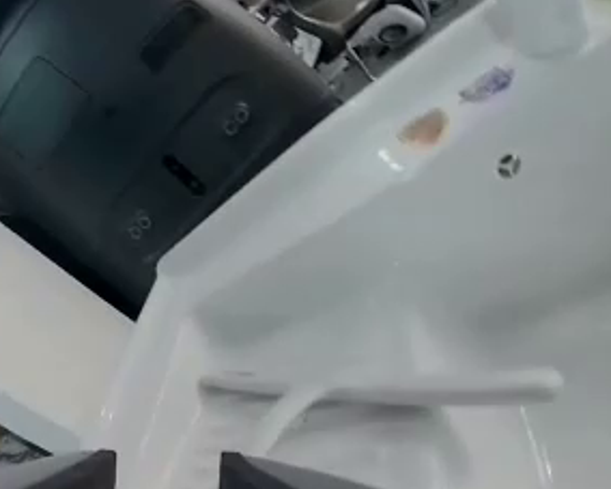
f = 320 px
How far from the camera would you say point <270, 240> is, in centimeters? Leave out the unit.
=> 29.7
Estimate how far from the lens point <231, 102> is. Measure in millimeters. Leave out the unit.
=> 482
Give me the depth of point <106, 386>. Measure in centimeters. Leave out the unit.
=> 40.4
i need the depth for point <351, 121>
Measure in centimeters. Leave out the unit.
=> 28.5
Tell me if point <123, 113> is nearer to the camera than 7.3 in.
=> Nope
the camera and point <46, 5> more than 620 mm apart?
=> Nope
